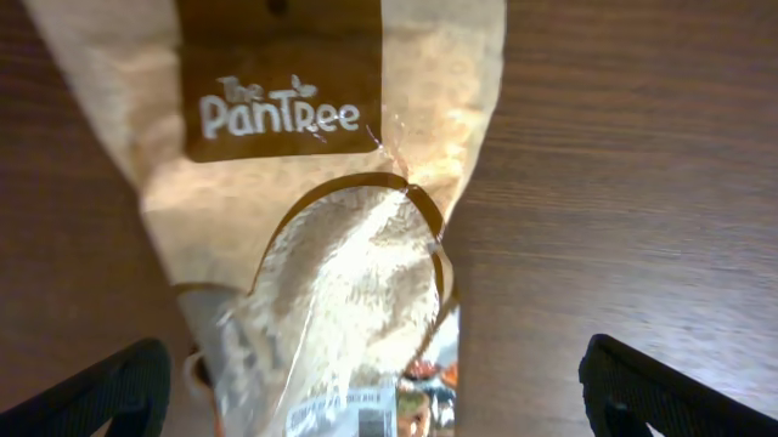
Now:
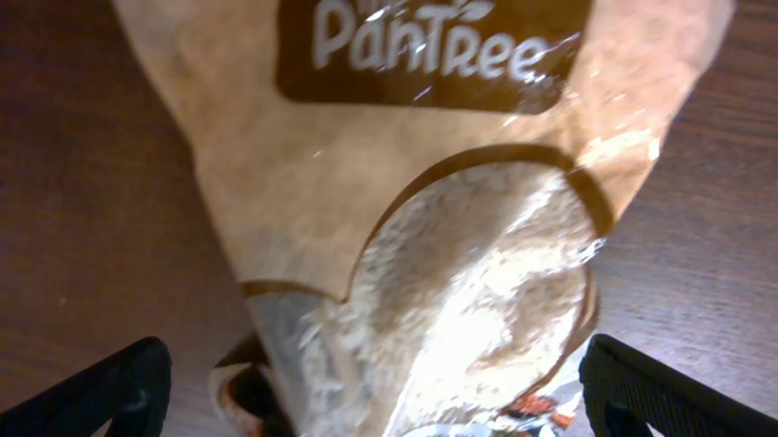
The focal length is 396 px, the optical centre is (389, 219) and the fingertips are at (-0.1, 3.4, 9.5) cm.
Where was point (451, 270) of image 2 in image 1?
[322, 266]
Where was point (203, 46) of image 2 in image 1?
[140, 131]
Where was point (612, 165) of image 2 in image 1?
[434, 182]
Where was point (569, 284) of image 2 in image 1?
[425, 271]
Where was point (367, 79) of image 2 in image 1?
[245, 142]
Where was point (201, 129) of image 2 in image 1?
[143, 184]
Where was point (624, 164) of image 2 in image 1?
[443, 180]
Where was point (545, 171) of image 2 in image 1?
[383, 191]
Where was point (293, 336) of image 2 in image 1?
[213, 321]
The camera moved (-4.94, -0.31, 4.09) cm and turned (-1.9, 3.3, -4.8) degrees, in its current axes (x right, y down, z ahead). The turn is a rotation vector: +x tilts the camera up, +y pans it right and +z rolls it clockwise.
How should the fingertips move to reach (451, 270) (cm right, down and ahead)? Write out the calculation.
Same point in image 1: (322, 266)
Lens distortion: small
Corrected for the turn = (322, 266) rotated by (1.9, -3.3, 4.8) degrees = (295, 246)
Shift in x = 295 - 451 = -156 px
Pixels from centre = 295 - 389 = -94 px
Depth = (focal length * move right - pixels from centre * move ahead) / shift = (396 * (-4.94) - (-94) * 4.09) / (-156) = (-1956.24 - (-384.46)) / (-156) = -1571.78 / (-156) = 10.1 cm
Right of the camera = (x - centre x) * depth / focal length = (451 - 389) * 10.1 / 396 = 1.6 cm
Down from the camera = (y - centre y) * depth / focal length = (270 - 219) * 10.1 / 396 = 1.3 cm
Offset = (right, down, depth) - fingertips = (1.6, 1.3, 10.1) - (-0.1, 3.4, 9.5) = (1.7, -2.1, 0.6) cm
Between the fingers? maybe
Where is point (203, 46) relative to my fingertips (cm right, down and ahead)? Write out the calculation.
Same point in image 1: (140, 131)
Lens distortion: small
Corrected for the turn = (140, 131) rotated by (1.9, -3.3, 4.8) degrees = (114, 91)
Shift in x = 114 - 203 = -89 px
Pixels from centre = 114 - 389 = -275 px
Depth = (focal length * move right - pixels from centre * move ahead) / shift = (396 * (-4.94) - (-275) * 4.09) / (-89) = (-1956.24 - (-1124.75)) / (-89) = -831.49 / (-89) = 9.3 cm
Right of the camera = (x - centre x) * depth / focal length = (203 - 389) * 9.3 / 396 = -4.4 cm
Down from the camera = (y - centre y) * depth / focal length = (46 - 219) * 9.3 / 396 = -4.1 cm
Offset = (right, down, depth) - fingertips = (-4.4, -4.1, 9.3) - (-0.1, 3.4, 9.5) = (-4.3, -7.5, -0.2) cm
Between the fingers? no
